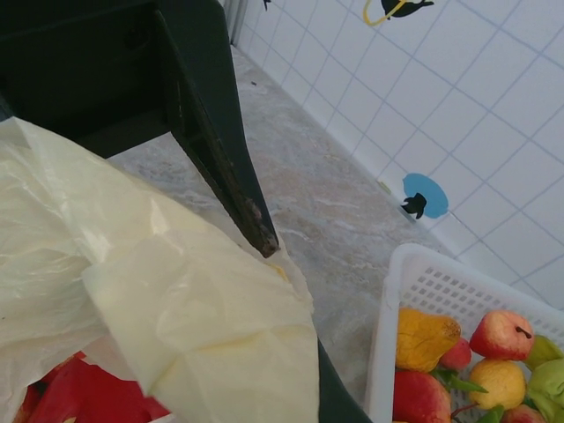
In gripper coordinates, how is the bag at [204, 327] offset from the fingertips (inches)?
left by 0.6 in, up by 1.2 in and back by 1.0 in

